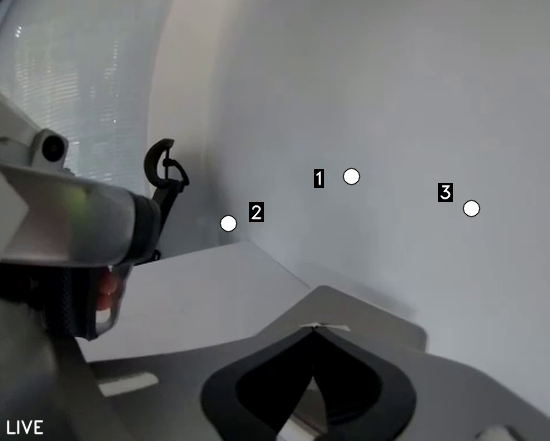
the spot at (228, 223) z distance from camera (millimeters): 678
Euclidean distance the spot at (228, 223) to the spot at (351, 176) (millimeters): 541
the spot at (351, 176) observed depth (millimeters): 216
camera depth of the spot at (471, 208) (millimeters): 98
